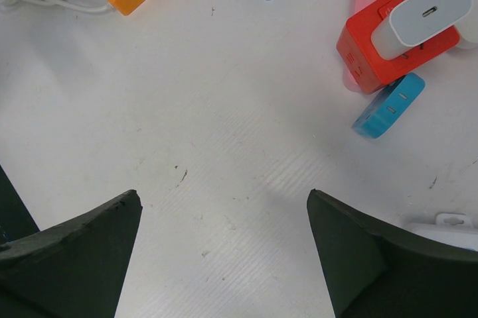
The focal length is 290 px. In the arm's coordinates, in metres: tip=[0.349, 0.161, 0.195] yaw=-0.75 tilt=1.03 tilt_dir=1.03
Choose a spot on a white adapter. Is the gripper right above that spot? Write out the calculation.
White adapter: pixel (419, 18)
Going straight down, the gripper lands at: (280, 194)
Error right in the image ~ 0.107 m
Error up in the image ~ 0.105 m
Image right, in the arm's axes = (cos(yaw), sin(yaw)) = (cos(-0.75), sin(-0.75)) = (0.732, -0.682)
Image up, in the arm's axes = (-sin(yaw), cos(yaw)) = (0.682, 0.732)
Move = error right * image right + error up * image up = 0.107 * (0.732, -0.682) + 0.105 * (0.682, 0.732) = (0.150, 0.004) m
Goal = tip + move = (0.349, 0.161) + (0.150, 0.004) = (0.499, 0.165) m
Distance to move = sqrt(0.150**2 + 0.004**2) = 0.150 m
Lined up (within 0.02 m)? 0.150 >= 0.02, so no
